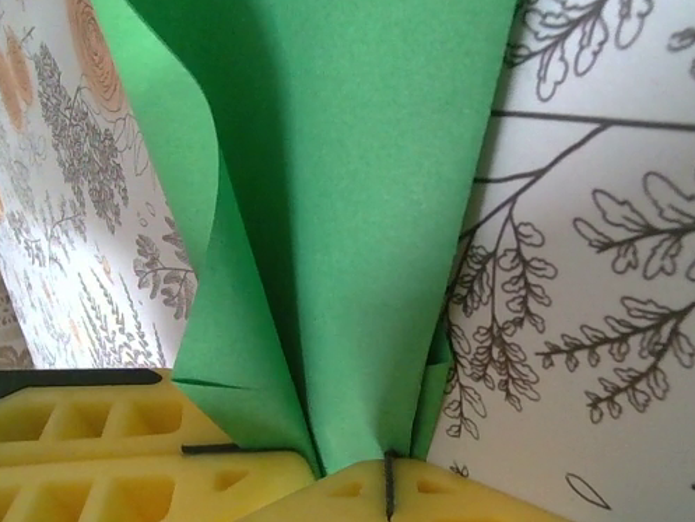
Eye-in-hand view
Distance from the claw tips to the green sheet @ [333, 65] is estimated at 7 cm.
